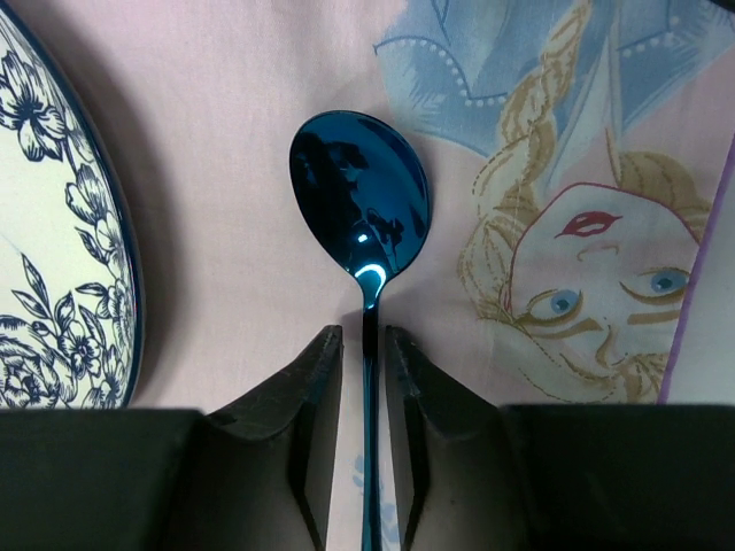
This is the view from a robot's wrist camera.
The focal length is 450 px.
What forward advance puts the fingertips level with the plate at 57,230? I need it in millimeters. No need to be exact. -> 43 mm
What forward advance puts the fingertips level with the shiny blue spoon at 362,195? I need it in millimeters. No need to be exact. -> 19 mm
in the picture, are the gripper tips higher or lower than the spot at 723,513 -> higher
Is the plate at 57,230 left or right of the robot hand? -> left
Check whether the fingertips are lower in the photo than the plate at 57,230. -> yes
